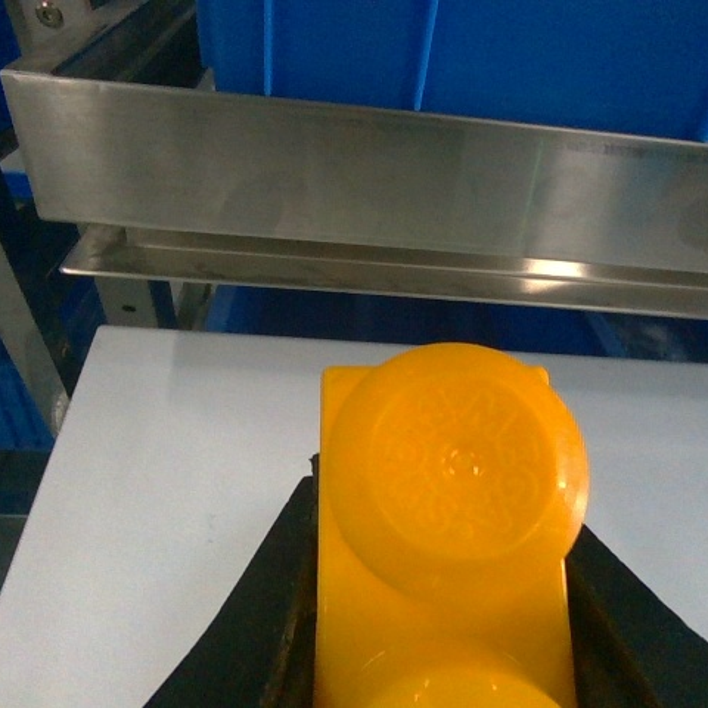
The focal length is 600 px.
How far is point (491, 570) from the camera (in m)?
0.064
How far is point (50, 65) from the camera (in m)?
0.259
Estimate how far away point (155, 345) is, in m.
0.393
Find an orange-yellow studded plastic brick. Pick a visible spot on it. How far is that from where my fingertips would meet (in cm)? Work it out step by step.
Where the fingertips would meet: pixel (412, 503), depth ~ 10.0 cm
Orange-yellow studded plastic brick: pixel (456, 471), depth ~ 6.5 cm
Forward = object depth - fingertip depth = 6.5 - 10.0 = -3.5 cm
Right of the fingertips ~ 0.2 cm
Down from the fingertips ~ -1.1 cm
Total distance = sqrt(forward**2 + right**2 + down**2) = sqrt((-3.5)**2 + 0.2**2 + (-1.1)**2) = 3.7 cm
